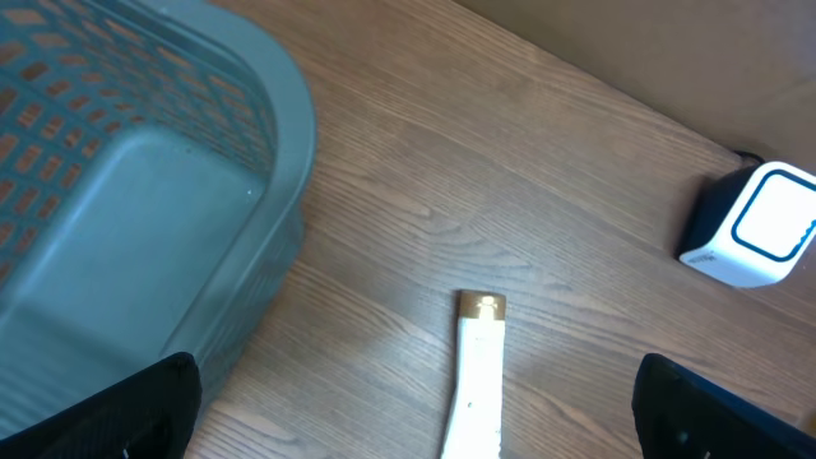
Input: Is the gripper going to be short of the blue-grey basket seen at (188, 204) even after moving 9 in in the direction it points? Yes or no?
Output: Yes
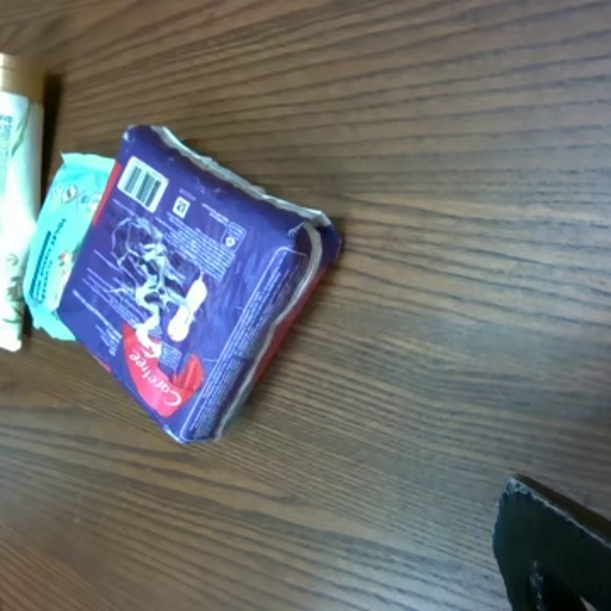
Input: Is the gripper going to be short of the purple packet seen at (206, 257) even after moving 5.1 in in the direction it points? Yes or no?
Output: Yes
